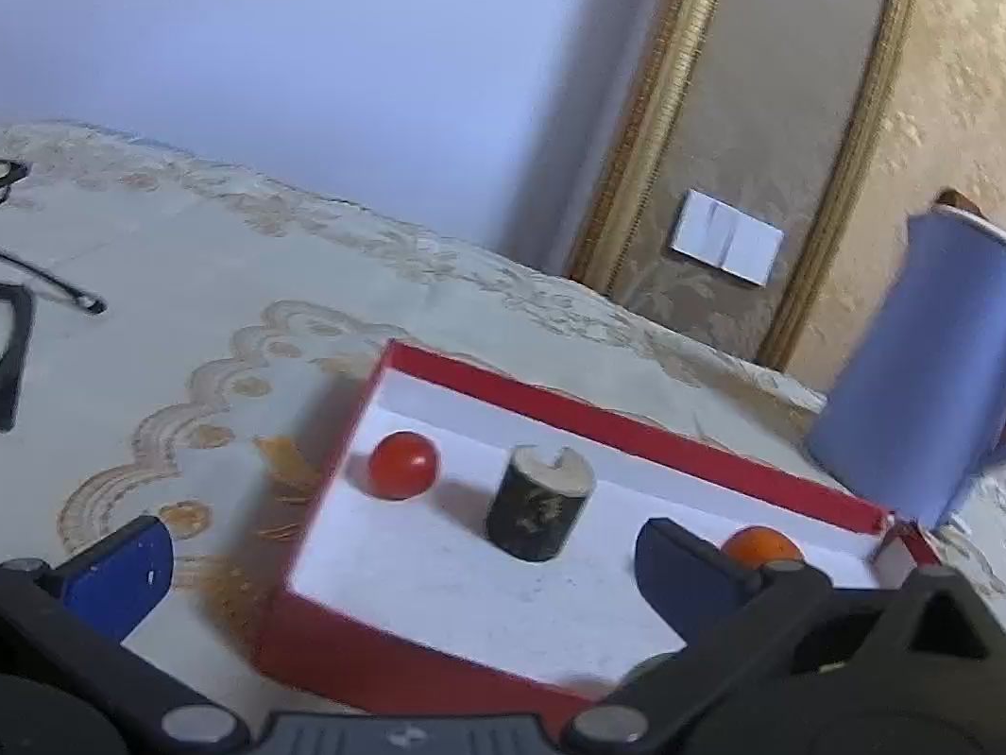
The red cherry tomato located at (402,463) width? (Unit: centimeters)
Approx. 2.8 cm

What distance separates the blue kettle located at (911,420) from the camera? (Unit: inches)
Approx. 16.5 in

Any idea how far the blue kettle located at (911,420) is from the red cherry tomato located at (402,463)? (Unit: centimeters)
Approx. 40.2 cm

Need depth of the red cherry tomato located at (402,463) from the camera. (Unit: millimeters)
Approx. 267 mm

